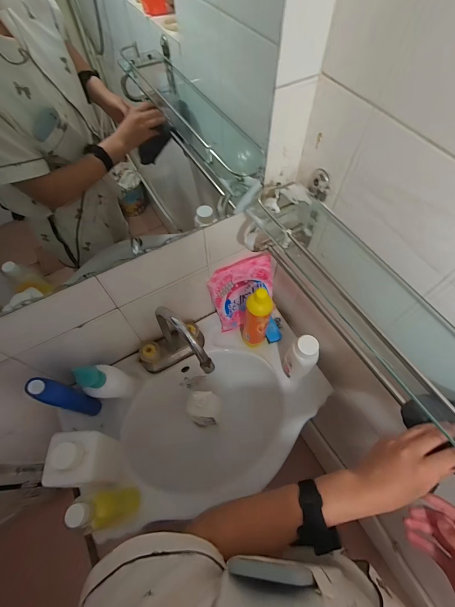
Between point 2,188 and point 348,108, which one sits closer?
point 348,108

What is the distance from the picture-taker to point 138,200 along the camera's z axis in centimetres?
213.8

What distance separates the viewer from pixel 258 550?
34.3 cm

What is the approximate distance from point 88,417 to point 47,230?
57.5cm

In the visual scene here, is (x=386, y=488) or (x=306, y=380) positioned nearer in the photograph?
(x=386, y=488)

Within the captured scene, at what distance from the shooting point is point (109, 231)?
103.0cm

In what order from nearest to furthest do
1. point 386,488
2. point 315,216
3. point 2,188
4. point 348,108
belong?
point 386,488 < point 348,108 < point 315,216 < point 2,188

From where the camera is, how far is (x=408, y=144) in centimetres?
34.5

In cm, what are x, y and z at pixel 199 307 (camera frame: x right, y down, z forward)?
(-7.6, 1.1, 78.0)

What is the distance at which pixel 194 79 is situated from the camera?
71.5 cm

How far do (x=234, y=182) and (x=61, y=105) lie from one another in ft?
1.582

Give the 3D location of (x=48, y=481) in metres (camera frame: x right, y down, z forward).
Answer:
(-0.316, 0.314, 0.513)

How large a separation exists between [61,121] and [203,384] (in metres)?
0.736

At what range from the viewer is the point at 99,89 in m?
0.813

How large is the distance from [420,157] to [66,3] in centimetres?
202.9

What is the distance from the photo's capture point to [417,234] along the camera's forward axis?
388 mm

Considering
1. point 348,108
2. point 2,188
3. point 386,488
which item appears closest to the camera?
point 386,488

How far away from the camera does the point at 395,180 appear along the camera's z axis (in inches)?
15.00

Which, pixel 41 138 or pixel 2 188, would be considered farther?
pixel 2 188

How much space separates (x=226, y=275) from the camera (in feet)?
2.201

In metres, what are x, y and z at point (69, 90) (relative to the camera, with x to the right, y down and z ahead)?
(-0.382, -0.513, 0.699)

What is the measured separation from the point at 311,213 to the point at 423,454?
1.345 ft

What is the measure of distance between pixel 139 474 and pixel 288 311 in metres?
0.576
